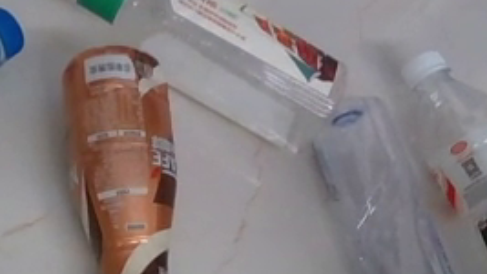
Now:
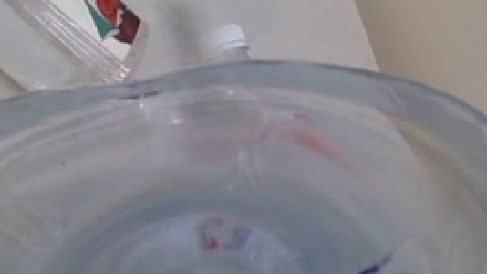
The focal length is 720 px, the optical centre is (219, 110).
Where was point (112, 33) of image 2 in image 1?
[315, 76]
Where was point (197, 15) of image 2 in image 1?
[403, 50]
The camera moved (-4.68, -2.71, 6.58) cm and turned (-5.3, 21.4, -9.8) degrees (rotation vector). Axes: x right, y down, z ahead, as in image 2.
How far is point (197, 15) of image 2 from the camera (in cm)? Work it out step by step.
In image 1: (403, 50)
Lens distortion: small
Corrected for the turn = (403, 50) rotated by (5.3, -21.4, 9.8) degrees = (145, -7)
Parallax in x = 145 - 197 = -52 px
Pixels from centre = 145 - 219 = -74 px
Depth = (focal length · move right - pixels from centre · move ahead) / parallax = (720 · (-4.68) - (-74) · 6.58) / (-52) = (-3369.6 - (-486.92)) / (-52) = -2882.68 / (-52) = 55.4 cm
